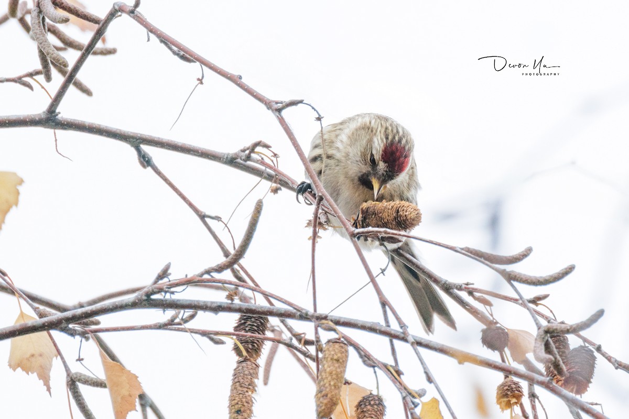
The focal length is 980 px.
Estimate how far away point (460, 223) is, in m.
0.360
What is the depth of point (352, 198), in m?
0.652
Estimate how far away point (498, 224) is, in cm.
34.4
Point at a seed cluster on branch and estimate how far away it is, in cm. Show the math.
Location: (388, 215)
Opposite edges: (356, 215), (421, 215)
Apparent size = 421 − 356 = 65 px
Physical size ≈ 2.9 cm
Distance = focal length × physical size ÷ apparent size = 980 × 2.9 ÷ 65 = 43.7 cm
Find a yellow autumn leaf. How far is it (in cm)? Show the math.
Location: (32, 352)
Opposite edges: (18, 315), (49, 394)
Apparent size = √((49 − 18)² + (394 − 315)²) = 85 px
Physical size ≈ 3.6 cm
Distance = focal length × physical size ÷ apparent size = 980 × 3.6 ÷ 85 = 41.5 cm
